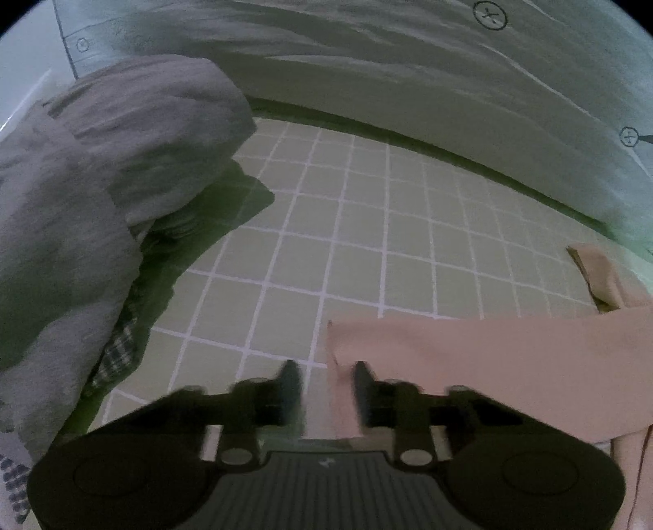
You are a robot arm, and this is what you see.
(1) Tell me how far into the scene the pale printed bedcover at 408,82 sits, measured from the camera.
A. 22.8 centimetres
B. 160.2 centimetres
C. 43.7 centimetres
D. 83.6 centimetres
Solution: A.
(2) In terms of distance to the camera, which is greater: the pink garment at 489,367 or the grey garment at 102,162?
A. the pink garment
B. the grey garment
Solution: A.
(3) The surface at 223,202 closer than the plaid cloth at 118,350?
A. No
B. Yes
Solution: A.
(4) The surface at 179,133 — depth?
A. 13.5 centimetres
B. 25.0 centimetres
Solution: A.
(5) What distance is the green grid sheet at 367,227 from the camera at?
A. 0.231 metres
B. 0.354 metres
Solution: A.
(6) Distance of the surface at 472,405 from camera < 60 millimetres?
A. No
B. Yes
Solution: A.
